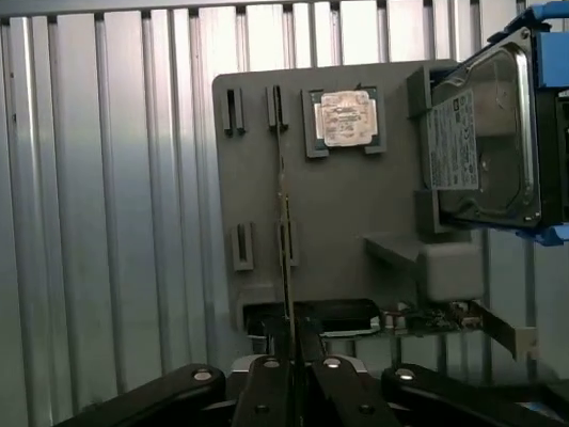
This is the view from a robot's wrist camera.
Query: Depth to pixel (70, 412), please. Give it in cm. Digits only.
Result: 35.2
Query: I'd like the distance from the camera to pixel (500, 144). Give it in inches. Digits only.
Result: 9.0
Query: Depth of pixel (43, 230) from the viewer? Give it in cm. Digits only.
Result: 34.6
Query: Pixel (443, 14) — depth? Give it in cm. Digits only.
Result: 35.3
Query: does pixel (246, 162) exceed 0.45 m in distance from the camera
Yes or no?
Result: No.
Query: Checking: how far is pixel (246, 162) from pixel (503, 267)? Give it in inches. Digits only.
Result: 9.4
